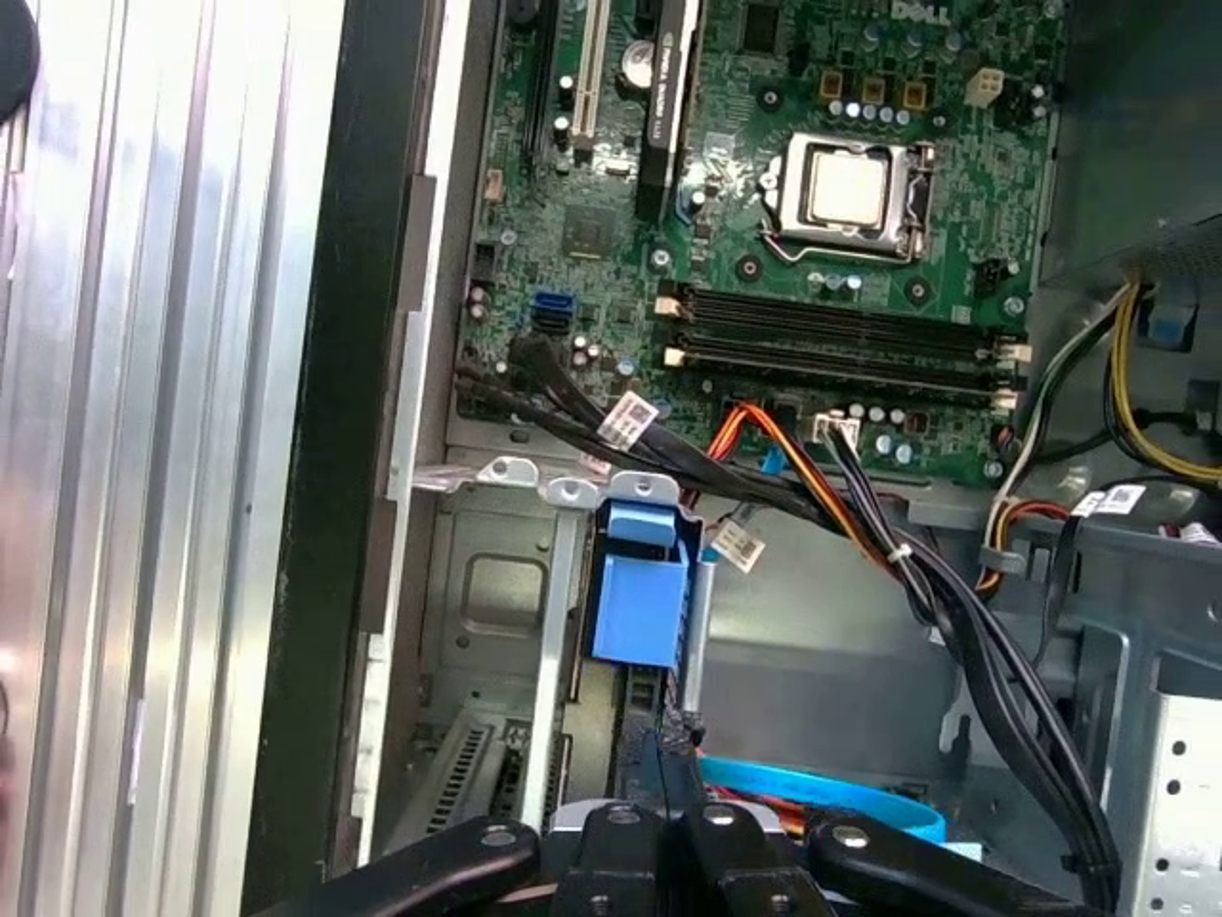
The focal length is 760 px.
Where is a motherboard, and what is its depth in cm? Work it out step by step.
Pixel: (766, 201)
Opposite edges: (483, 182), (1037, 245)
Apparent size = √((1037 - 483)² + (245 - 182)²) = 558 px
Actual size ≈ 24.5 cm
Depth = focal length · actual size / apparent size = 760 · 24.5 / 558 = 33.4 cm
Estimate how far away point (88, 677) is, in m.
0.343
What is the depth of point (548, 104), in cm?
32.1
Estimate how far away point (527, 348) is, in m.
0.283
